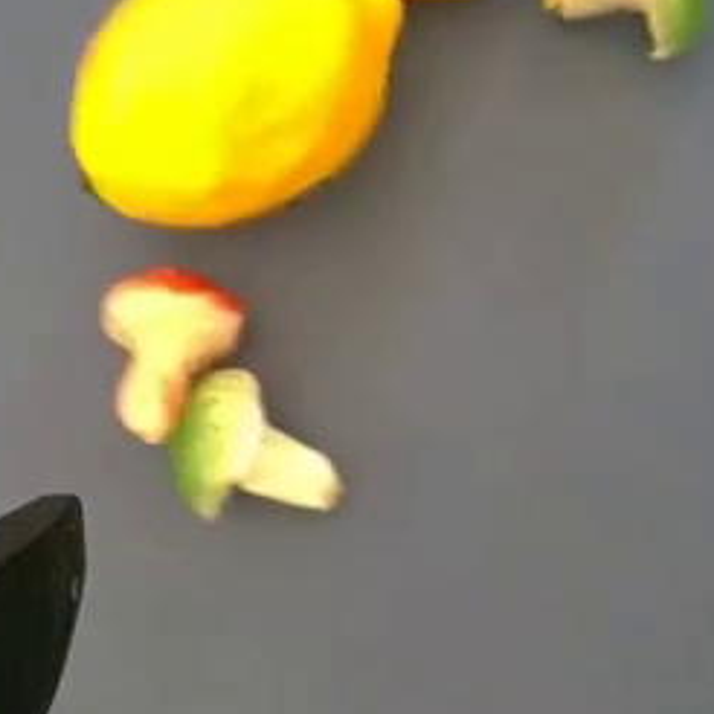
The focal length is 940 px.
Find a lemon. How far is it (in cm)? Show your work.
Position in the image: (230, 88)
Edge pixels: (101, 30), (361, 145)
Apparent span = sqrt((361 - 101)^2 + (145 - 30)^2) = 284 px
Physical span ≈ 5.6 cm
Depth = focal length * physical span / apparent span = 940 * 5.6 / 284 = 18.5 cm
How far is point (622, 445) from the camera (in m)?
0.197
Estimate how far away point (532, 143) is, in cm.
20.8
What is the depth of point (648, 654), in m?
0.191
